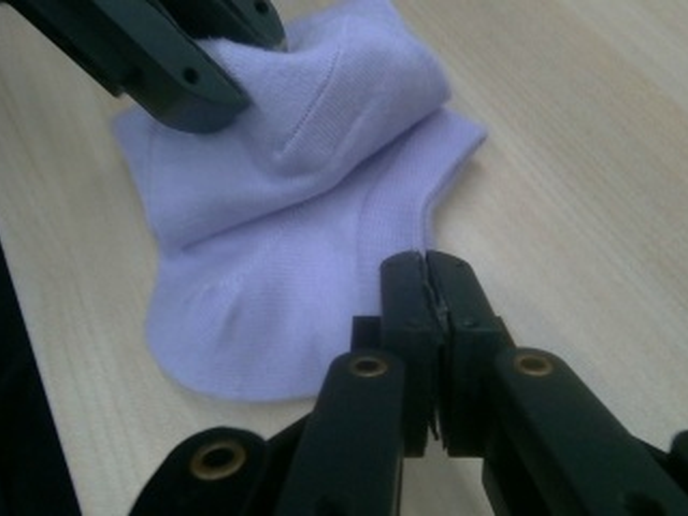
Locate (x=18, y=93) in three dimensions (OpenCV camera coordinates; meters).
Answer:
(-0.112, -0.057, 0.169)

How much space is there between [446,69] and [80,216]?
0.122 m

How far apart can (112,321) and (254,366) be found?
0.184 feet

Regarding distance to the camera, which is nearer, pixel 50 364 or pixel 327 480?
pixel 327 480

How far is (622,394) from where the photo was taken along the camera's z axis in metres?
0.105

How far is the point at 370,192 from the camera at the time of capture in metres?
0.113

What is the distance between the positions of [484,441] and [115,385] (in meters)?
0.099

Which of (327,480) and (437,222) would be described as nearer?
(327,480)

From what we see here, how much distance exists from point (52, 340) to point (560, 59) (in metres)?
0.170

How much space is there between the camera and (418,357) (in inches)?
2.92

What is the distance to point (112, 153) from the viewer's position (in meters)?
0.153

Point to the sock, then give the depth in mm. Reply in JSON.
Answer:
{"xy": [278, 248], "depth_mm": 112}

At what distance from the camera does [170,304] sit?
0.122 m

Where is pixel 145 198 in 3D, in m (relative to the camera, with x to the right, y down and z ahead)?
(-0.055, -0.017, 0.134)

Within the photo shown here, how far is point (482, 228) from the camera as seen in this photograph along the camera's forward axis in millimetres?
125

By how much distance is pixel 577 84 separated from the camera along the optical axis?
5.37 inches

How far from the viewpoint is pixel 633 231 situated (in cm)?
11.8

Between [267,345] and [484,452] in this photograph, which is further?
[267,345]
